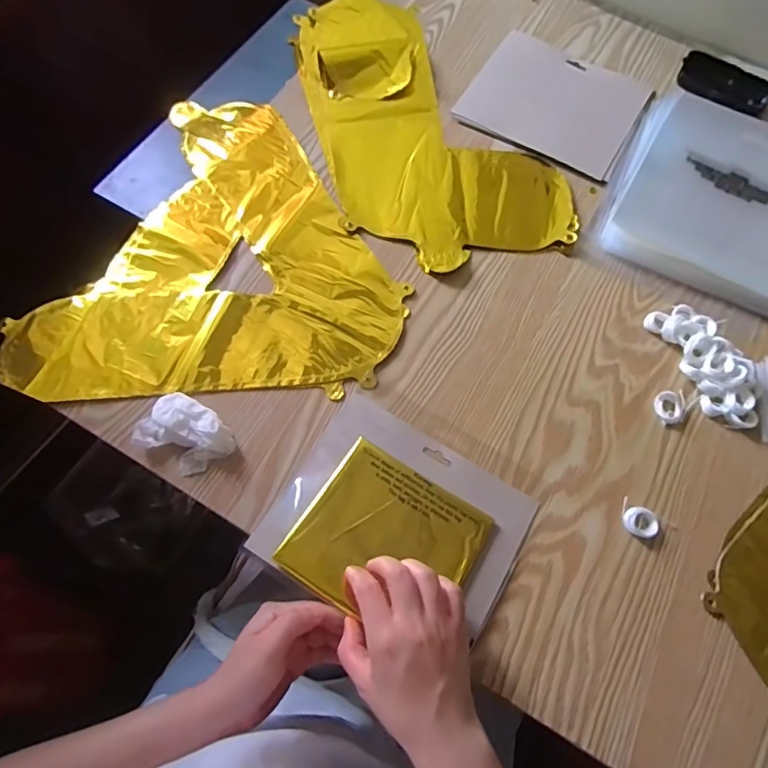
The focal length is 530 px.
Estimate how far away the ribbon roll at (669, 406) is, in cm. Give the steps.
Edge pixels: (669, 390), (669, 426)
True span ≈ 3.4 cm
Apparent span = 426 - 390 = 36 px
Distance = focal length × true span / apparent span = 530 × 3.4 / 36 = 50.1 cm
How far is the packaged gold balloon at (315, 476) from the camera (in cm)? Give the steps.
Edge pixels: (297, 472), (500, 594)
True span ≈ 20.1 cm
Apparent span = √((500 - 297)² + (594 - 472)²) = 237 px
Distance = focal length × true span / apparent span = 530 × 20.1 / 237 = 44.9 cm
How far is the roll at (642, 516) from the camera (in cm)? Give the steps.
Edge pixels: (621, 510), (660, 532)
True span ≈ 3.8 cm
Apparent span = √((660 - 621)² + (532 - 510)²) = 45 px
Distance = focal length × true span / apparent span = 530 × 3.8 / 45 = 44.8 cm
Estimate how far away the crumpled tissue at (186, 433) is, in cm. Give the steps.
Edge pixels: (155, 401), (233, 452)
True span ≈ 8.0 cm
Apparent span = √((233 - 155)² + (452 - 401)²) = 93 px
Distance = focal length × true span / apparent span = 530 × 8.0 / 93 = 45.6 cm
